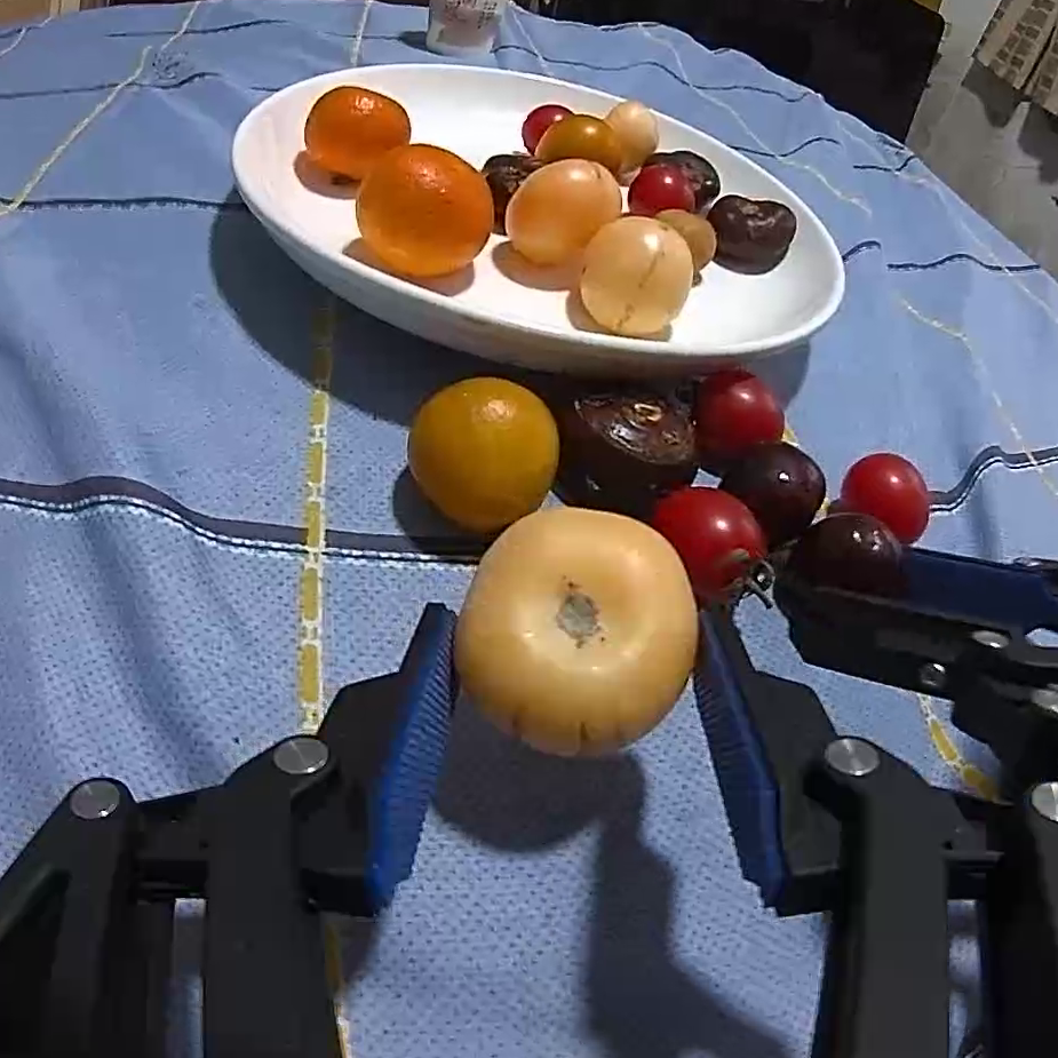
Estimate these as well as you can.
Q1. is the pale yellow round fruit thinner than 6 cm across
Reply YES or NO.
A1. YES

Q2. depth check: the pale yellow round fruit vs the paper cup, which is farther
Tell me briefly.
A2. The paper cup is further.

Q3. How far is the pale yellow round fruit seen at column 575, row 647 away from the paper cup seen at column 472, row 1? Give it in cm. Tell me briefly.
A3. ~51.1 cm

